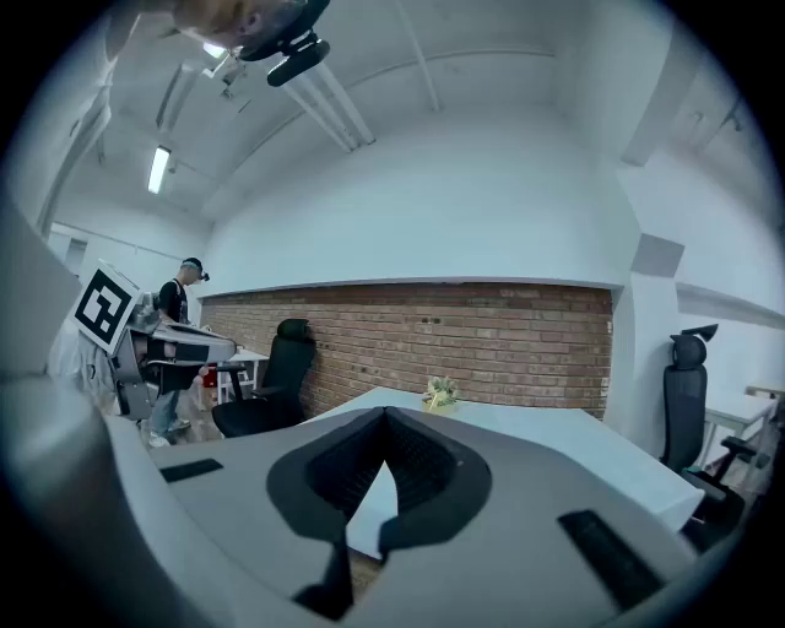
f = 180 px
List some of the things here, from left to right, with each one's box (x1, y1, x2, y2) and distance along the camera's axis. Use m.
- black office chair: [212, 319, 315, 438]; 1.132 m
- white table: [216, 348, 269, 404]; 1.512 m
- green plant: [424, 377, 458, 407]; 0.806 m

